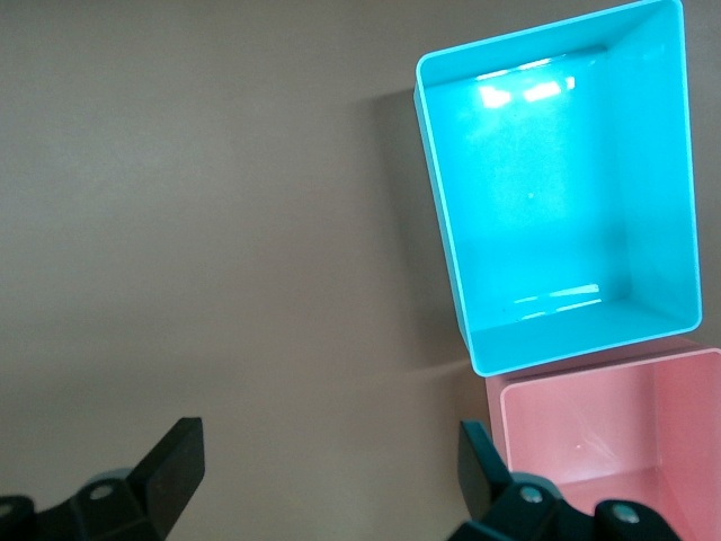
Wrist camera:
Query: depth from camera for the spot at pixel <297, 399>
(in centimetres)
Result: It's roughly 55.8 cm from the lens.
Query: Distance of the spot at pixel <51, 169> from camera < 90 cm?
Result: yes
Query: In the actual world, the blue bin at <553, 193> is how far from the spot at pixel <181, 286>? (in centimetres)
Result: Around 45.7 cm.
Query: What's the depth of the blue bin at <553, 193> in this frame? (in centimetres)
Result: That's 51.2 cm.
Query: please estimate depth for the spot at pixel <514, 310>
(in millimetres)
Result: Looks like 543 mm.
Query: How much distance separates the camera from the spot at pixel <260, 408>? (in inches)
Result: Maybe 22.0 in.
